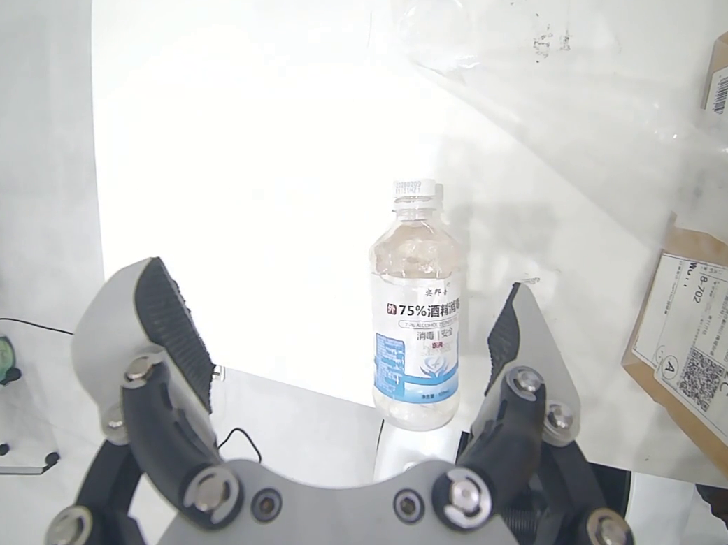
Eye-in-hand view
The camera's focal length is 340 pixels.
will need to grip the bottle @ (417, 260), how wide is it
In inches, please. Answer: Around 2.4 in across.
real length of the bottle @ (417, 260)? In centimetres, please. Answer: Probably 17.5 cm.
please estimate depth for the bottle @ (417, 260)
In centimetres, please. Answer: 21.8 cm or so.
